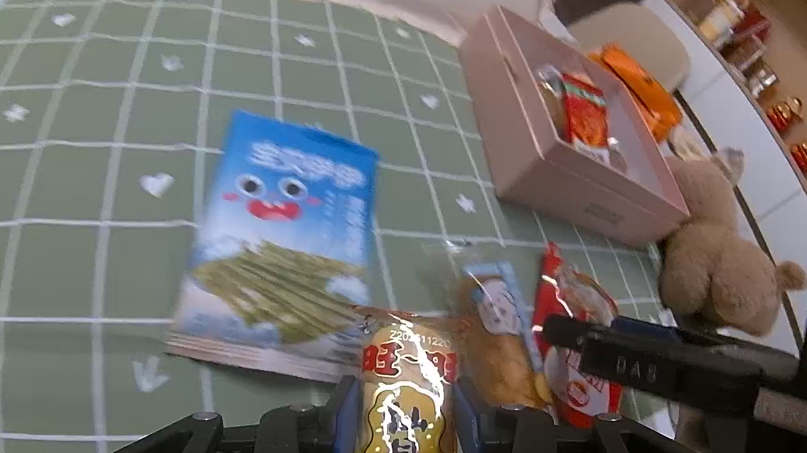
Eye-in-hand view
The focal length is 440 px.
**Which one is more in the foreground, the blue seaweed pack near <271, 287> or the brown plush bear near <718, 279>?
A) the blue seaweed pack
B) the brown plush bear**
A) the blue seaweed pack

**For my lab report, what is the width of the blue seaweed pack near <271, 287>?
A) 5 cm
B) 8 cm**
B) 8 cm

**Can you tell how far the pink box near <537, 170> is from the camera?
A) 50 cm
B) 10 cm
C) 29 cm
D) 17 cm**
C) 29 cm

